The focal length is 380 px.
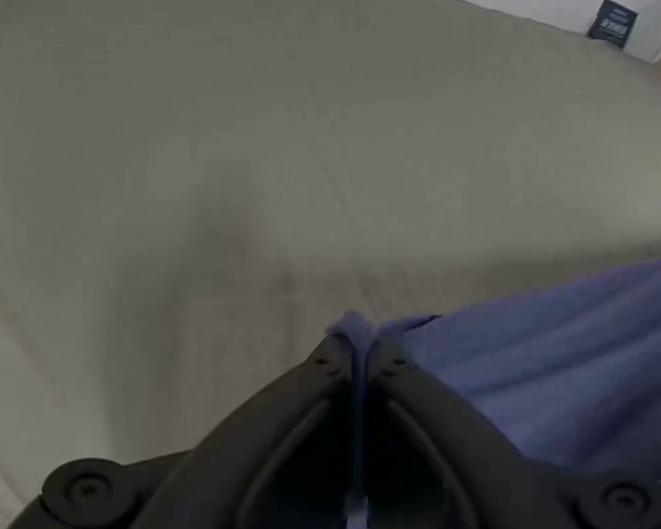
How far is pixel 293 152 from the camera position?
333 mm

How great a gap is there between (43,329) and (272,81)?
332mm

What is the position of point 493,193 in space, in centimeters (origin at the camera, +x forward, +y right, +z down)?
(34.8, 16.2, -6.6)

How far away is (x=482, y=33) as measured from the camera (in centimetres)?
57.5

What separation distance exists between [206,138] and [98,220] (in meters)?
0.123

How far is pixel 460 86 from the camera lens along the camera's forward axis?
0.447 m

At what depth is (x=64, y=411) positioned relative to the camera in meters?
0.198

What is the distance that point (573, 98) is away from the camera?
0.498 m

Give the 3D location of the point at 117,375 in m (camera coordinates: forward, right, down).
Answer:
(0.218, -0.135, 0.077)

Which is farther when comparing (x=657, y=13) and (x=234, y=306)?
(x=657, y=13)

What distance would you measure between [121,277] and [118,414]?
3.73 inches

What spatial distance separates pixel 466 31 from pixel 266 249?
57.2 centimetres

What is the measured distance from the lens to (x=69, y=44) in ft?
1.226

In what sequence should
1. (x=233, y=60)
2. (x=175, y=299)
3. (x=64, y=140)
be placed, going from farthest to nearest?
(x=233, y=60) → (x=64, y=140) → (x=175, y=299)

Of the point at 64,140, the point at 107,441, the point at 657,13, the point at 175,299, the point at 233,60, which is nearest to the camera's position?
the point at 107,441

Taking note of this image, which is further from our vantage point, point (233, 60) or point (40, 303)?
point (233, 60)

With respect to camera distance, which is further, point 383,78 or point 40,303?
point 383,78

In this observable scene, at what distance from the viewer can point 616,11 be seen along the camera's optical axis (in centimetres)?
71.7

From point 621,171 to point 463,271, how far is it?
34.0 centimetres

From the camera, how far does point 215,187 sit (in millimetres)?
299

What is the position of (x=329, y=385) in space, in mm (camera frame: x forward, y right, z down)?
(93, -1, 30)

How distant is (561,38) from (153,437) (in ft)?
3.315

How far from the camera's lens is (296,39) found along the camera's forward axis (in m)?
0.446
